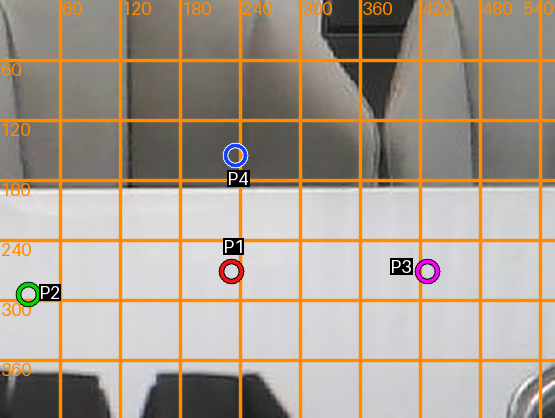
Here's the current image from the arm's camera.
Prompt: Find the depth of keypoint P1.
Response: 28.0 inches

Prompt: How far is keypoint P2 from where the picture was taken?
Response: 25.7 inches

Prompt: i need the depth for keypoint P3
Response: 28.8 inches

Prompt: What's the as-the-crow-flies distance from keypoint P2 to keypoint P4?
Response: 20.0 inches

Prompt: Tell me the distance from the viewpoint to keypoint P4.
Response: 44.7 inches

